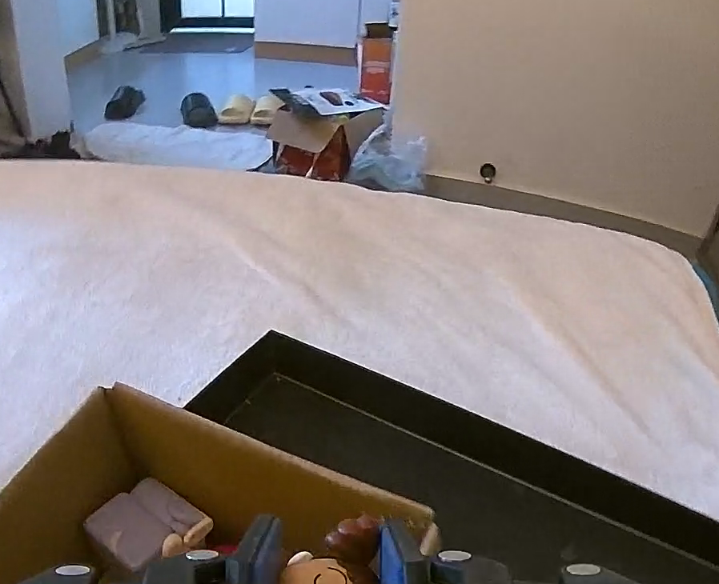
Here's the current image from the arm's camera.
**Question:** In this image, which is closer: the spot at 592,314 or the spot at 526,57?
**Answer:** The spot at 592,314

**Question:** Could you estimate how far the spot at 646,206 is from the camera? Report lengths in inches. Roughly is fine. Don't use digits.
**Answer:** Fifty-seven inches

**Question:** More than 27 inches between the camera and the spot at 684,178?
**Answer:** Yep

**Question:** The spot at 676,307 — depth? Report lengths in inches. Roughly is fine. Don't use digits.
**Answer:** Eighteen inches

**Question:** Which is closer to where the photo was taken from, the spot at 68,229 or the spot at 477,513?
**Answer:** The spot at 477,513

